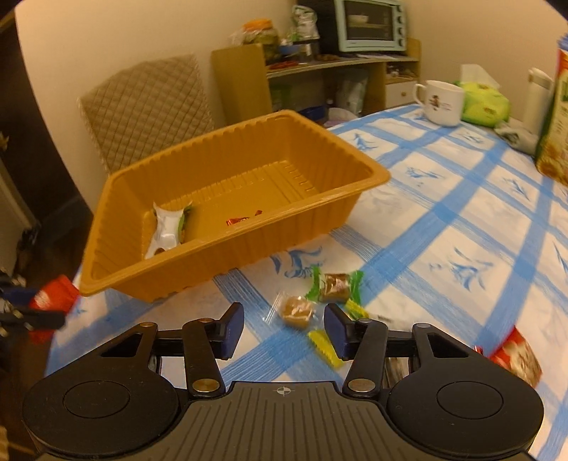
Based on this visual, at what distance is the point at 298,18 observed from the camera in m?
0.846

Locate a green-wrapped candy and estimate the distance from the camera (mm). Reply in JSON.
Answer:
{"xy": [335, 283], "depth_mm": 202}

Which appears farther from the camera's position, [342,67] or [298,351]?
[342,67]

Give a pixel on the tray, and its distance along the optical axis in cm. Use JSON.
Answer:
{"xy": [248, 230], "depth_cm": 18.1}

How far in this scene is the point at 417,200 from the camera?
27.9 cm

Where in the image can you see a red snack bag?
[514, 357]

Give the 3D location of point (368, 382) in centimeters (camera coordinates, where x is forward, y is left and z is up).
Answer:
(5.8, -2.1, -3.4)

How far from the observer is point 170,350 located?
81 millimetres

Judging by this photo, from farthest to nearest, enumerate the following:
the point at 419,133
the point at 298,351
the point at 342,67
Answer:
1. the point at 342,67
2. the point at 419,133
3. the point at 298,351

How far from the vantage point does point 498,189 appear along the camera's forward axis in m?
0.277

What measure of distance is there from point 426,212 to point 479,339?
15.3 centimetres

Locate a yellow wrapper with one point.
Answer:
(325,345)

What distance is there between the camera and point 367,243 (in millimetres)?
243

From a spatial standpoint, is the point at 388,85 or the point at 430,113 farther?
the point at 388,85

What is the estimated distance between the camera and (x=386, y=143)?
1.256 feet

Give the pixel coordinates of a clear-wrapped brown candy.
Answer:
[296, 309]

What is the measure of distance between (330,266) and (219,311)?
0.103m

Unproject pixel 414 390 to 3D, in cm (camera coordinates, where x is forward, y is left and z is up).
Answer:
(5.1, -3.2, -3.5)

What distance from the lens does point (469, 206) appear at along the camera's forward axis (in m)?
0.261

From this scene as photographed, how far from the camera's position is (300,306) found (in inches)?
7.70

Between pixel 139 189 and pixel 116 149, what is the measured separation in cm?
59.0

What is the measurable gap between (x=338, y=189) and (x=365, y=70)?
1.110m
